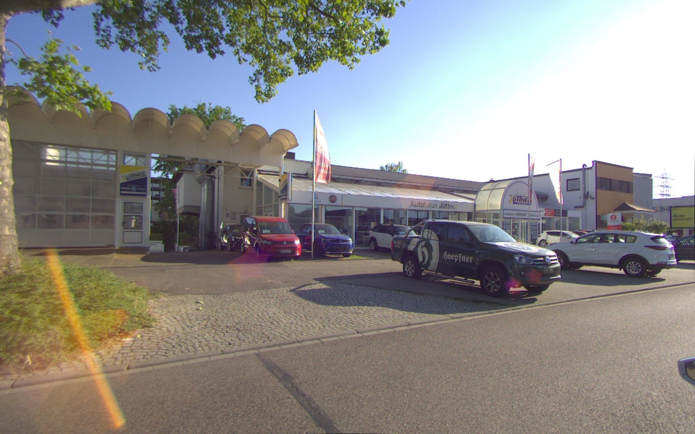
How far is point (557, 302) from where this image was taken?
7809 millimetres

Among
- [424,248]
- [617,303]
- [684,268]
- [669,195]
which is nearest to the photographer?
[617,303]

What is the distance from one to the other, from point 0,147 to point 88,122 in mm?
12584

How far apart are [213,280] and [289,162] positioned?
19128mm

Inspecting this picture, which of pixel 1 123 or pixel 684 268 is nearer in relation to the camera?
pixel 1 123

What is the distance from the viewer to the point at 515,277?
822 centimetres

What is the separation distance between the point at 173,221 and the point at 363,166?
109ft

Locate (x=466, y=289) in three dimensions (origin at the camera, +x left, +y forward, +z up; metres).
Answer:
(-2.90, 8.86, -1.67)

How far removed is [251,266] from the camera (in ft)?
39.1

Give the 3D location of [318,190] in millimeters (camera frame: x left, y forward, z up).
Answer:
(1842, 20820, 1622)

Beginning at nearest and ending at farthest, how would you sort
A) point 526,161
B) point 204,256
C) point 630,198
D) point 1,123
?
point 1,123, point 204,256, point 526,161, point 630,198

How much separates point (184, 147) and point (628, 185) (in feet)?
185

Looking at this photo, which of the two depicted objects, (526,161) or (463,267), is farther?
(526,161)

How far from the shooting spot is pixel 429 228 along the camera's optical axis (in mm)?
10697

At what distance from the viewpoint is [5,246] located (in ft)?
16.5

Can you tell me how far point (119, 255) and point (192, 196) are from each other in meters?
17.9

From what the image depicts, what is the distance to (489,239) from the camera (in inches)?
352

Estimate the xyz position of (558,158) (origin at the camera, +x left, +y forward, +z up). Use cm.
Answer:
(-1498, 2564, 426)

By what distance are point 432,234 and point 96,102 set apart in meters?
8.41

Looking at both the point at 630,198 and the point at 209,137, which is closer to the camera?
the point at 209,137

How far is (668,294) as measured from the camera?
9118 millimetres

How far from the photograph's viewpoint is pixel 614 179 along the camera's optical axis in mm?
42859

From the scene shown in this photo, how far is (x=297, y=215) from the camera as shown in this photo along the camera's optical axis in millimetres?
27267
